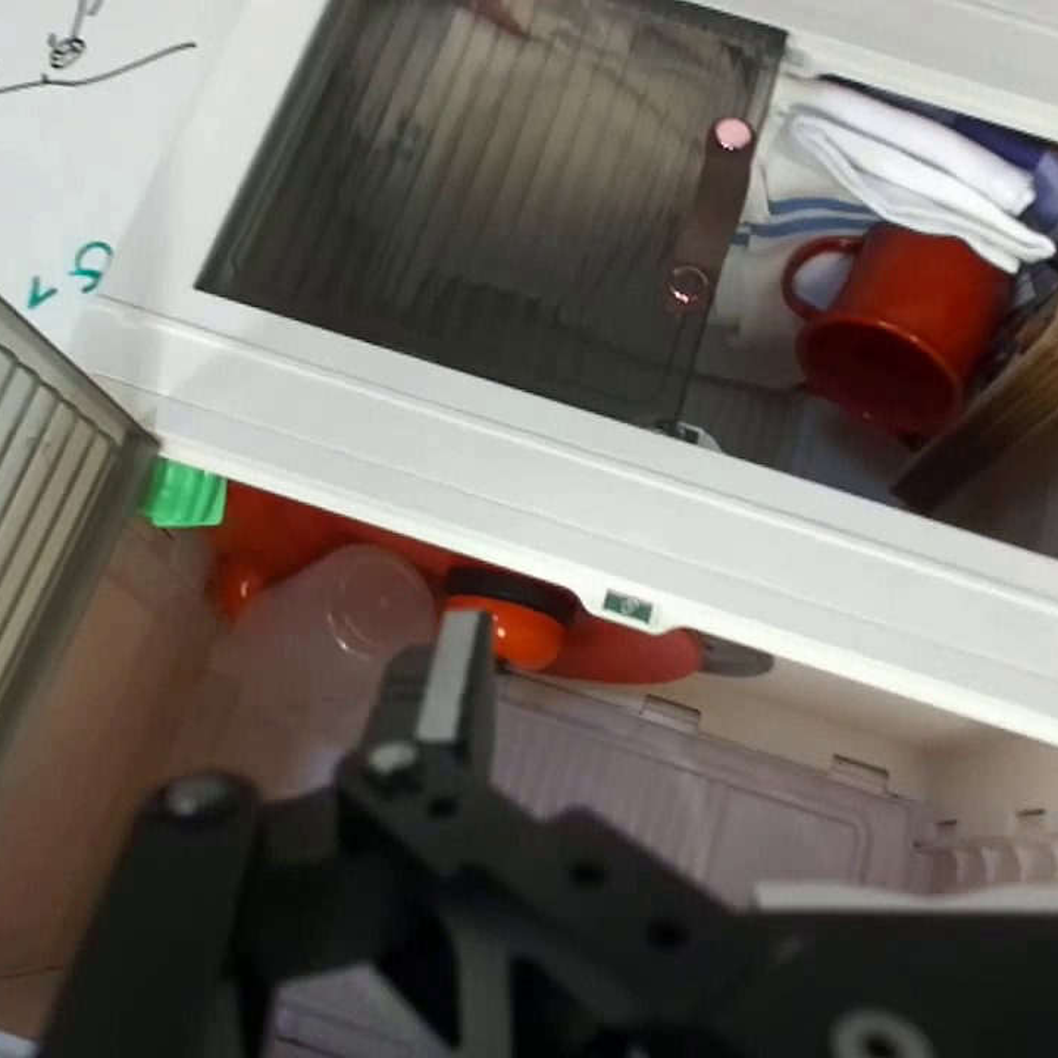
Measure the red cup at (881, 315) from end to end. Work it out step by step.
Physical size ≈ 10.4 cm
Edge pixels: (842, 407), (918, 233)
Size in the image = √((918 - 842)² + (407 - 233)²) = 190 px
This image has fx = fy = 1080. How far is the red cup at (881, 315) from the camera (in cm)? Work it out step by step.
Depth = focal length · physical size / size in the image = 1080 · 10.4 / 190 = 59.1 cm
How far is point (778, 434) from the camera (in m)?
0.746
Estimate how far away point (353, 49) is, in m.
0.472
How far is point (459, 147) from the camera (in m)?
0.461
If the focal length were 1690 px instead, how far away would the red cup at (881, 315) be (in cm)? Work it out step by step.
Depth = focal length · physical size / size in the image = 1690 · 10.4 / 190 = 92.5 cm
